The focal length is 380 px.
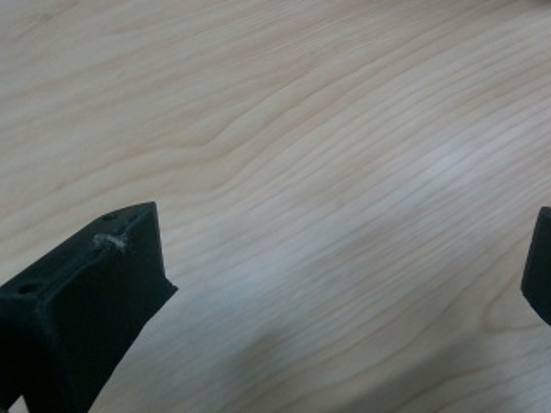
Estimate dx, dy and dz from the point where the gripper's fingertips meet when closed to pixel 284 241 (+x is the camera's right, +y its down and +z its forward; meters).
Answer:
(-0.016, 0.005, 0.025)

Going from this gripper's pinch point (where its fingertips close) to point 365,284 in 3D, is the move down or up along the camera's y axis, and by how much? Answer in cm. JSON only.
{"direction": "down", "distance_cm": 1.9}

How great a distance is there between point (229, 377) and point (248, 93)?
0.12 metres

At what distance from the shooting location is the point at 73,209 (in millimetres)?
165

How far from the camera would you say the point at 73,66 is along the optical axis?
21.6 cm

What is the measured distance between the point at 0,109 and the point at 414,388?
0.777 feet

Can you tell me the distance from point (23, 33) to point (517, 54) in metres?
0.28

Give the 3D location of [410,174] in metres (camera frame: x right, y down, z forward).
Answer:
(0.052, -0.012, 0.139)

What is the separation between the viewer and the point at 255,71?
0.606 feet

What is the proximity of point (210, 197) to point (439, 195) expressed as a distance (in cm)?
8.8

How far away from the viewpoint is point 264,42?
7.66 inches

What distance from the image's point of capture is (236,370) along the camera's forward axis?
11.9 cm

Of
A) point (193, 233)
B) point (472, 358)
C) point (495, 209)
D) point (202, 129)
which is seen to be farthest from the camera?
point (202, 129)

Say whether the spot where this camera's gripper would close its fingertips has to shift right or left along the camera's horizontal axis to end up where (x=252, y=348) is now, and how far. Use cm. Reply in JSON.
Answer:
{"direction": "left", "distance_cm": 2.7}

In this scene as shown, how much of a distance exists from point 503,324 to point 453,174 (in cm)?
5.5

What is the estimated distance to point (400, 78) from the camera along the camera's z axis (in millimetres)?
164

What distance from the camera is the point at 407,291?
118 millimetres

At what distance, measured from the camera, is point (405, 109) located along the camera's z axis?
0.15 m

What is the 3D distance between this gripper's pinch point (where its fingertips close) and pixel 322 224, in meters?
0.03

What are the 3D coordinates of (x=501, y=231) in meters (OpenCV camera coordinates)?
(0.077, 0.008, 0.120)

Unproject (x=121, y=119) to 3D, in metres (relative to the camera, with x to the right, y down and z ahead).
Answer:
(-0.074, -0.042, 0.187)

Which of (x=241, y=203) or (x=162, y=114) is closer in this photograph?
(x=241, y=203)

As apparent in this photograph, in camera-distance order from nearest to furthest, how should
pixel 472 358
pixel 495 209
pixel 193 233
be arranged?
1. pixel 472 358
2. pixel 495 209
3. pixel 193 233

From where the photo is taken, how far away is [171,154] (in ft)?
0.56

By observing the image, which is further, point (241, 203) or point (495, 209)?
point (241, 203)

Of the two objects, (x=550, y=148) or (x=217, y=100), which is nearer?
(x=550, y=148)
